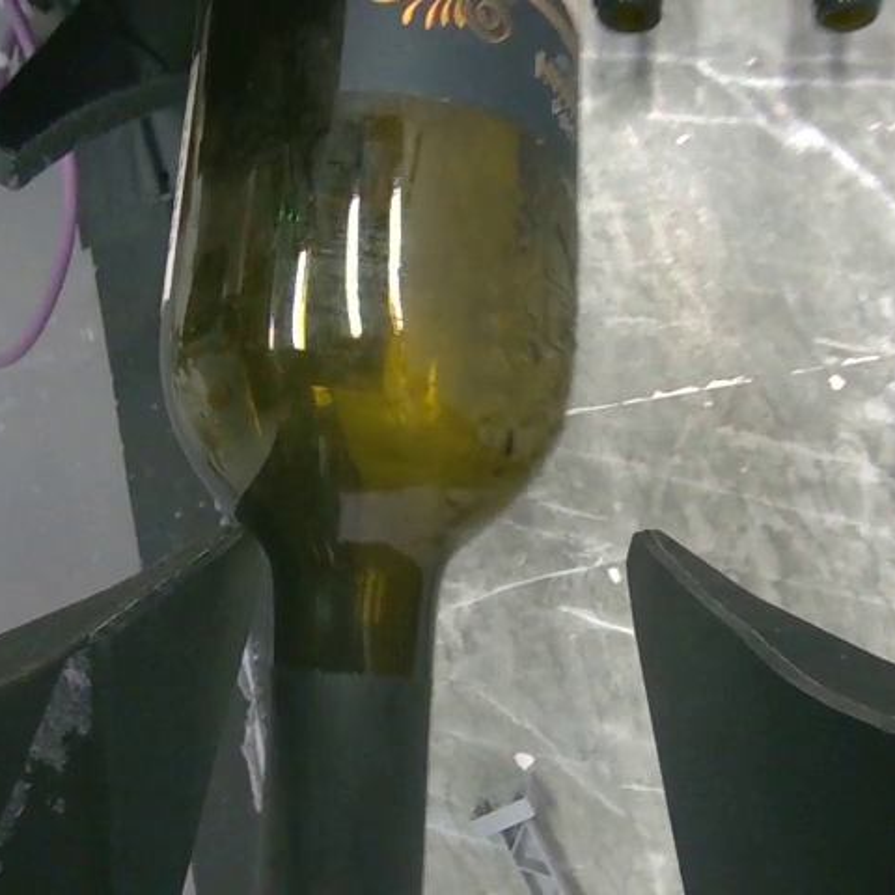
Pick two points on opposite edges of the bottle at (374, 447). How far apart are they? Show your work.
Real span ≈ 6.1 cm
Endpoints: (187, 447), (549, 447)
Span in pixels = 549 − 187 = 362 px
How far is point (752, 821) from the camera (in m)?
0.085
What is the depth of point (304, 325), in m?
0.121
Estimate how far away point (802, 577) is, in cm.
39.4
